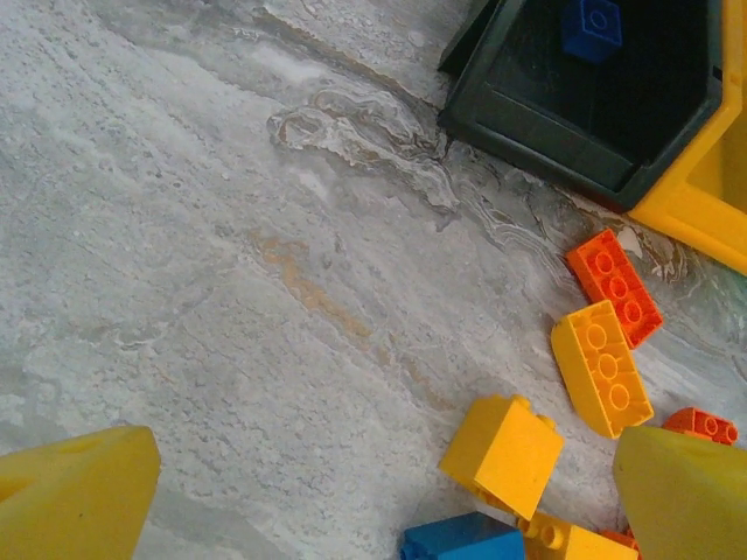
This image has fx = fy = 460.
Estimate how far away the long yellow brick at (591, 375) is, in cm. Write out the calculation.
True span ≈ 3.8 cm
Endpoints: (565, 385), (634, 359)
Span in pixels = √((634 − 565)² + (385 − 359)²) = 74 px
Distance = focal length × true span / span in pixels = 460 × 3.8 / 74 = 23.6 cm
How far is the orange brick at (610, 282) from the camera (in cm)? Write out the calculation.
True span ≈ 6.4 cm
Endpoints: (586, 242), (645, 338)
Span in pixels = √((645 − 586)² + (338 − 242)²) = 113 px
Distance = focal length × true span / span in pixels = 460 × 6.4 / 113 = 26.1 cm
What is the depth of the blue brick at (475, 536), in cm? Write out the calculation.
True span ≈ 5.0 cm
Endpoints: (402, 536), (522, 536)
Span in pixels = 522 − 402 = 120 px
Distance = focal length × true span / span in pixels = 460 × 5.0 / 120 = 19.2 cm
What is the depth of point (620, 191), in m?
0.244
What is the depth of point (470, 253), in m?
0.243
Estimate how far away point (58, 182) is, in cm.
18.1
